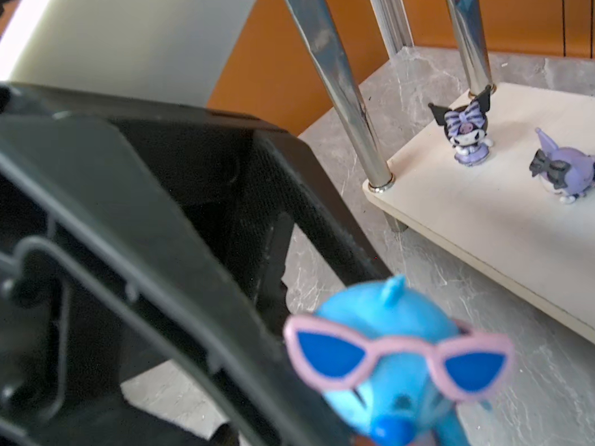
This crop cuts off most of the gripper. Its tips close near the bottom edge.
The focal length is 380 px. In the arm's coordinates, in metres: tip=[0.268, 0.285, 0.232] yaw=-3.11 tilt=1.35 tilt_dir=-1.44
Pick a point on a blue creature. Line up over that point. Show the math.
Blue creature: pixel (391, 361)
Going straight down, the gripper lands at: (331, 439)
Error right in the image: about 0.029 m
Error up in the image: about -0.011 m (measured in the arm's xy plane; from this camera angle, the point appears above the landing spot)
Image right, in the arm's axes = (cos(yaw), sin(yaw)) = (cos(-3.11), sin(-3.11)) = (-1.000, -0.032)
Image up, in the arm's axes = (-sin(yaw), cos(yaw)) = (0.032, -1.000)
Move = error right * image right + error up * image up = 0.029 * (-1.000, -0.032) + (-0.011) * (0.032, -1.000) = (-0.029, 0.010) m
Target = tip + move = (0.268, 0.285) + (-0.029, 0.010) = (0.239, 0.295) m
Distance to move = sqrt((-0.029)^2 + 0.010^2) = 0.031 m
Lined up already (within 0.02 m)? 0.031 >= 0.02, so no
